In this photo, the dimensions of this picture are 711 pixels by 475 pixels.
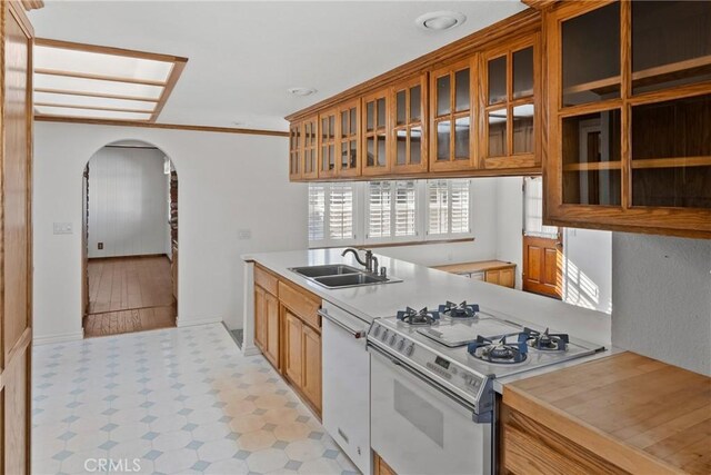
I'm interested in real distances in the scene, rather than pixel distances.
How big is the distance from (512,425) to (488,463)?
164mm

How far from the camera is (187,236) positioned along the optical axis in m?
5.08

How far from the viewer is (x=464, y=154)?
227 centimetres

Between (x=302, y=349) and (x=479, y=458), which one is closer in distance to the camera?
(x=479, y=458)

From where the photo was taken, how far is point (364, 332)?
2281 mm

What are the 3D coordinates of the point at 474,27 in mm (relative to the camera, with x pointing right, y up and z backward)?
(522, 918, -2049)

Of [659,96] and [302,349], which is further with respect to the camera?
[302,349]

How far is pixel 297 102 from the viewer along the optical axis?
3748 mm

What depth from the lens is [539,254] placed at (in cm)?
742

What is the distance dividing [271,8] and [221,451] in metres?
2.33

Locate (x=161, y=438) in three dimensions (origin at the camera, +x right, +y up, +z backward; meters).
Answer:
(-1.17, -1.21, -2.83)

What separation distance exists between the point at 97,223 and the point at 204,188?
246 inches

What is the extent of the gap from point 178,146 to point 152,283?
360 centimetres

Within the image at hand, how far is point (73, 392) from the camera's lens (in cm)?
347

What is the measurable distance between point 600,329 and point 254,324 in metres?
3.01

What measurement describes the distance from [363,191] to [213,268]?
237 centimetres

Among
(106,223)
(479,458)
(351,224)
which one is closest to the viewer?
(479,458)

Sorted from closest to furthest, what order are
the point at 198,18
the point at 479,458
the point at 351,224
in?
1. the point at 479,458
2. the point at 198,18
3. the point at 351,224

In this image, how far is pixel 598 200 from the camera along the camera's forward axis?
4.88ft

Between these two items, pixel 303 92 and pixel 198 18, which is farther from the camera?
pixel 303 92

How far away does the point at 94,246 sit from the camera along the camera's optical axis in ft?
33.0

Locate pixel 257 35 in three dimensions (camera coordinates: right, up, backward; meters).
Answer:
(-0.46, 0.94, -2.17)

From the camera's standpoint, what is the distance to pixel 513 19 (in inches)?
75.9
